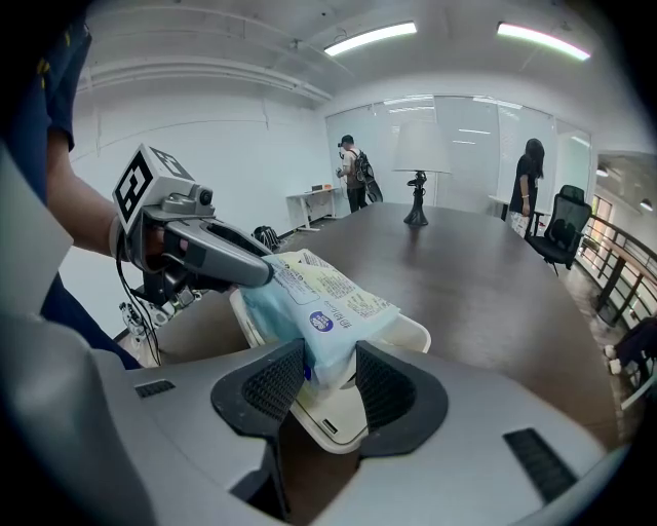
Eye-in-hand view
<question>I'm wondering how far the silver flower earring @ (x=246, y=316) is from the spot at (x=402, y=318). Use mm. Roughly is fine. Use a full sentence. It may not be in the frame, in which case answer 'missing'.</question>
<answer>missing</answer>
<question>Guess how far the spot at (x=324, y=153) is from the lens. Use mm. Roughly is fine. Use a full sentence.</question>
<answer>Looking through the camera, the spot at (x=324, y=153) is about 3036 millimetres away.</answer>
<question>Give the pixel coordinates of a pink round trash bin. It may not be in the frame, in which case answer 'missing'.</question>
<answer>missing</answer>
